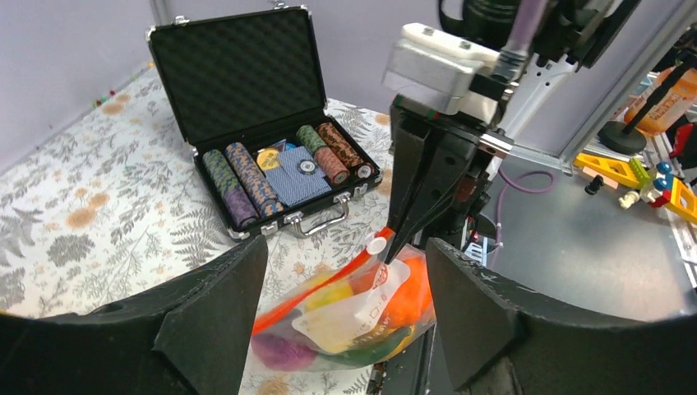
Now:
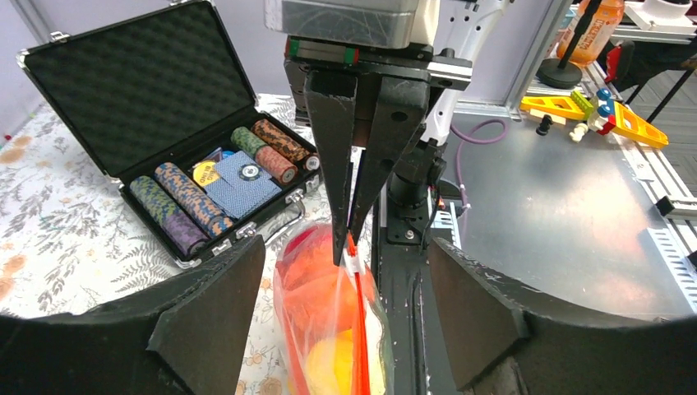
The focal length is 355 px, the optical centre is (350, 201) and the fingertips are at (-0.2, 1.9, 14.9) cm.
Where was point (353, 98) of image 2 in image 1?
[424, 139]
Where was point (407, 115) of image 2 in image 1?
[455, 161]
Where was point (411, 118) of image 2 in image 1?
[458, 164]
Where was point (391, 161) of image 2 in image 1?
[439, 193]
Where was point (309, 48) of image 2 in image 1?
[407, 103]
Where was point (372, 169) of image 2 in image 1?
[425, 194]
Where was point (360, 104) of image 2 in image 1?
[427, 144]
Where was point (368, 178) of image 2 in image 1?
[421, 200]
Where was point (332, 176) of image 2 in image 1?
[397, 191]
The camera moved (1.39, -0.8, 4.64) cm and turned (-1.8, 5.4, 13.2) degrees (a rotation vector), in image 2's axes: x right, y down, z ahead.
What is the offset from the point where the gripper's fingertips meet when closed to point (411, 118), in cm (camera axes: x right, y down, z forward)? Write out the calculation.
Match in image 1: (458, 164)
Lens distortion: too large to triangulate
Depth by eye ≈ 14.7 cm
Right of the camera = (x - centre x) * depth / focal length = (411 - 350) * 14.7 / 355 = 2.5 cm
Down from the camera = (y - centre y) * depth / focal length = (118 - 201) * 14.7 / 355 = -3.4 cm
From the fingertips = (right, down, depth) - fingertips = (2.5, -3.4, 14.7) - (-0.2, 1.9, 14.9) = (2.7, -5.3, -0.2) cm
Between the fingers? no
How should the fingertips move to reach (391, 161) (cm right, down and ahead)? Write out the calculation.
Match in image 1: (439, 193)
Lens distortion: small
Corrected for the turn = (439, 193) rotated by (1.8, -5.4, -13.2) degrees = (399, 166)
Disparity in x = 399 - 391 = 8 px, too small to triangulate
Depth by eye ≈ 17.4 cm
Right of the camera = (x - centre x) * depth / focal length = (391 - 350) * 17.4 / 355 = 2.0 cm
Down from the camera = (y - centre y) * depth / focal length = (161 - 201) * 17.4 / 355 = -2.0 cm
From the fingertips = (right, down, depth) - fingertips = (2.0, -2.0, 17.4) - (-0.2, 1.9, 14.9) = (2.2, -3.9, 2.5) cm
Between the fingers? no
